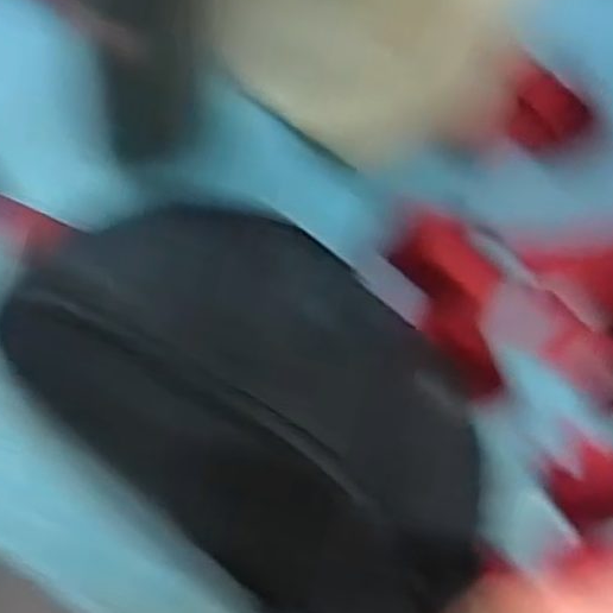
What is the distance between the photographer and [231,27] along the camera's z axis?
1.549 feet

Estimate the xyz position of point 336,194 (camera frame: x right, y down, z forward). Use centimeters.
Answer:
(1.6, -6.0, 47.9)

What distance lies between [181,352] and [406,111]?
7.80 inches

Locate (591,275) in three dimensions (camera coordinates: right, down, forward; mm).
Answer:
(160, -16, 497)

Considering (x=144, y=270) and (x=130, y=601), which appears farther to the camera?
(x=144, y=270)

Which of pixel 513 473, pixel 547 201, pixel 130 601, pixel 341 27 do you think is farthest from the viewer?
pixel 547 201

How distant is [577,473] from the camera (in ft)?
1.40

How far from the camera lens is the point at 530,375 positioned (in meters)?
0.45

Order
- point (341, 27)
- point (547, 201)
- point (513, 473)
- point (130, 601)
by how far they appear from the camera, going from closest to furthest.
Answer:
point (130, 601) → point (513, 473) → point (341, 27) → point (547, 201)

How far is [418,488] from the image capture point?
0.37m

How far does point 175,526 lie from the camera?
1.228 ft

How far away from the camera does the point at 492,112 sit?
506 millimetres

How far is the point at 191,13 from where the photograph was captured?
47.1 cm

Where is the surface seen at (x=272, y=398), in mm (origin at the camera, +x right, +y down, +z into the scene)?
(-15, 41, 370)

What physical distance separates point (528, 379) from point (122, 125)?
26.1cm

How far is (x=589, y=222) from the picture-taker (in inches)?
20.07

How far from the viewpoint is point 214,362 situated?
0.37 meters

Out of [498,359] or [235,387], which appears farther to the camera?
[498,359]

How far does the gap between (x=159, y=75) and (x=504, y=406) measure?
10.07 inches

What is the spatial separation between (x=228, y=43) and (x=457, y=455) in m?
0.25

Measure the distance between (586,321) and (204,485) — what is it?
23.8 cm

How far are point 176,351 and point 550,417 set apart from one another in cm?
20.0

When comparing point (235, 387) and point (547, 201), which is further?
point (547, 201)
